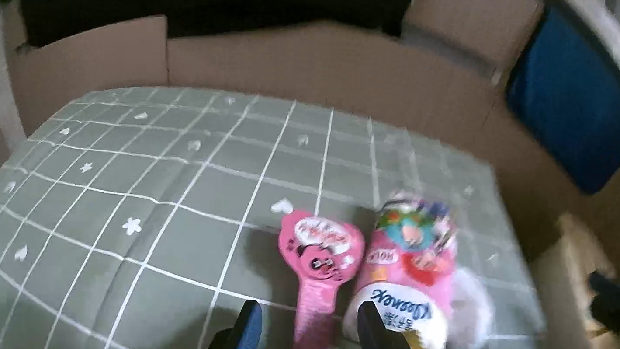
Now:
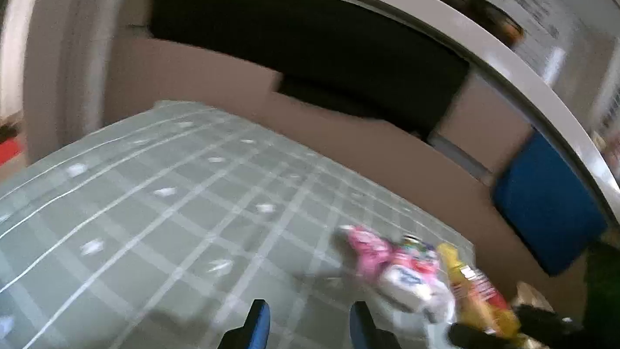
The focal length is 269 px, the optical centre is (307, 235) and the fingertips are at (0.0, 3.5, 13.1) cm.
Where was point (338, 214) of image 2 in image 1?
[269, 185]
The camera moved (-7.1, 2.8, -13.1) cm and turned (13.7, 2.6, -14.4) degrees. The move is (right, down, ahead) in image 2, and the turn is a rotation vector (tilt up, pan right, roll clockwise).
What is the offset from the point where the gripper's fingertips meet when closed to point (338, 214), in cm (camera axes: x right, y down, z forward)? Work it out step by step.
In image 1: (269, 185)
Lens distortion: small
Without the rotation = (269, 185) rotated by (-13.7, -2.6, 14.4) degrees = (263, 240)
Parallax in x = 263 - 338 = -75 px
Pixels from centre = 263 - 307 = -44 px
Depth = (focal length × move right - pixels from centre × move ahead) / parallax = (269 × (-7.1) - (-44) × (-13.1)) / (-75) = (-1909.9 - 576.4) / (-75) = -2486.3 / (-75) = 33.2 cm
Right of the camera = (x - centre x) × depth / focal length = (338 - 307) × 33.2 / 269 = 3.8 cm
Down from the camera = (y - centre y) × depth / focal length = (214 - 235) × 33.2 / 269 = -2.6 cm
Offset = (right, down, depth) - fingertips = (3.8, -2.6, 33.2) - (0.0, 3.5, 13.1) = (3.8, -6.1, 20.1) cm
If I closed now, would that point be between the fingertips? no
